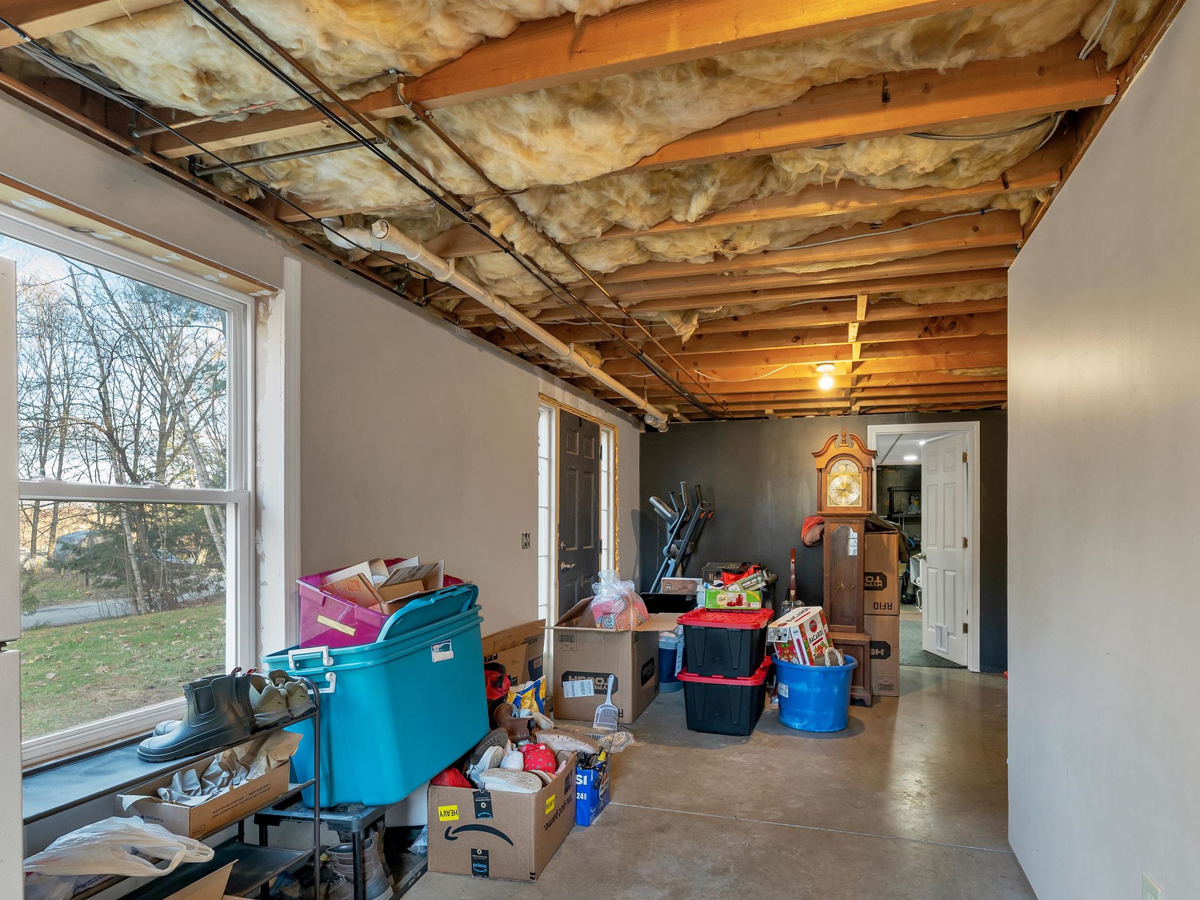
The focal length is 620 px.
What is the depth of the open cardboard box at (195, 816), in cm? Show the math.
Endpoints: (119, 814), (289, 778)
True span ~ 50.2 cm
Apparent span = sqrt((289 - 119)**2 + (814 - 778)**2) = 174 px
Depth = focal length * true span / apparent span = 620 * 50.2 / 174 = 178.9 cm
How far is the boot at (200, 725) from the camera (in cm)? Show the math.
Endpoints: (137, 750), (255, 721)
True span ~ 32.8 cm
Apparent span = sqrt((255 - 137)**2 + (750 - 721)**2) = 122 px
Depth = focal length * true span / apparent span = 620 * 32.8 / 122 = 166.7 cm
